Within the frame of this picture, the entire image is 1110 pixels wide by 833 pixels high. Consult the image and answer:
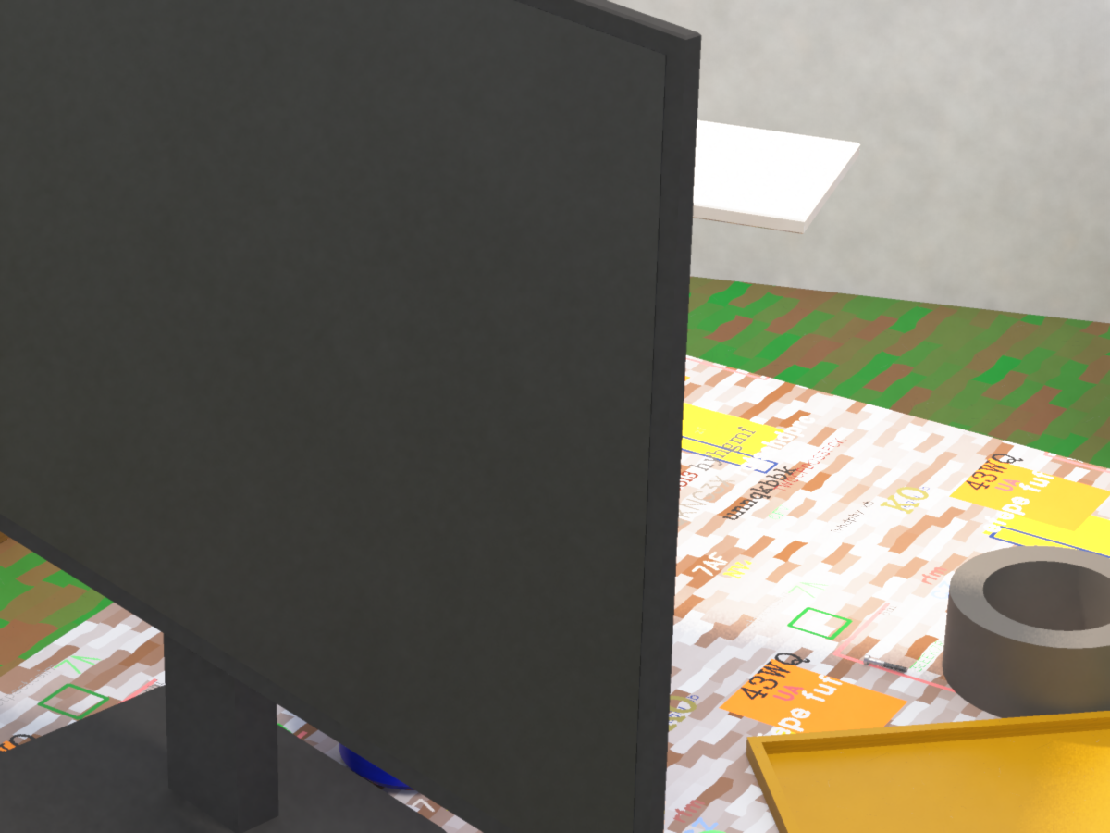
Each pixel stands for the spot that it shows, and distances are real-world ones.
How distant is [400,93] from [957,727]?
542mm

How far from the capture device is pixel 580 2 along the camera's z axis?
112.4 cm

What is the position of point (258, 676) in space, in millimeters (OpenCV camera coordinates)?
(-135, 118, 1414)

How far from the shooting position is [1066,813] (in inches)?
60.37

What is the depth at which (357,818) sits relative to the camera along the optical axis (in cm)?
150.1

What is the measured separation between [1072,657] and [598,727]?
1.418 ft

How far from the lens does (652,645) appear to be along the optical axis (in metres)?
1.200

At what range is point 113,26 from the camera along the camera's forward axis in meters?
1.348

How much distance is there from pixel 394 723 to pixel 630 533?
20.3 centimetres

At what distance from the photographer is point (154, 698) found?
159.7 centimetres

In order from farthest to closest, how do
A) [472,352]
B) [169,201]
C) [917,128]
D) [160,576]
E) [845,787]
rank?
[917,128]
[845,787]
[160,576]
[169,201]
[472,352]

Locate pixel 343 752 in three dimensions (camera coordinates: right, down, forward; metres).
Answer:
(-0.106, 0.168, 1.552)

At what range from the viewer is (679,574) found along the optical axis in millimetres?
1750

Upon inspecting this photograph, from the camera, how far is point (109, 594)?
4.890ft

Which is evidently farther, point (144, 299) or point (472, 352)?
point (144, 299)

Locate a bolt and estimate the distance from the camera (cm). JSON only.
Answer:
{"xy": [883, 664], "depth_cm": 165.9}

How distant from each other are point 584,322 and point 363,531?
19.2cm

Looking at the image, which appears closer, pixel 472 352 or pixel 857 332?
pixel 472 352
